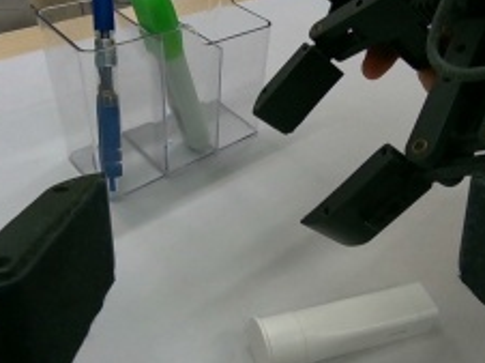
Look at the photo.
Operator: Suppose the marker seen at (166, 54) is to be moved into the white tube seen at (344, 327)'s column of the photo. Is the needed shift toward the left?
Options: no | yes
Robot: no
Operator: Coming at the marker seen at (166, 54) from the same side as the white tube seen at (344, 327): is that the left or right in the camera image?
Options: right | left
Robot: right
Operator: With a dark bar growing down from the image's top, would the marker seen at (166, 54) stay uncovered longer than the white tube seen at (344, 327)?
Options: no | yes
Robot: no
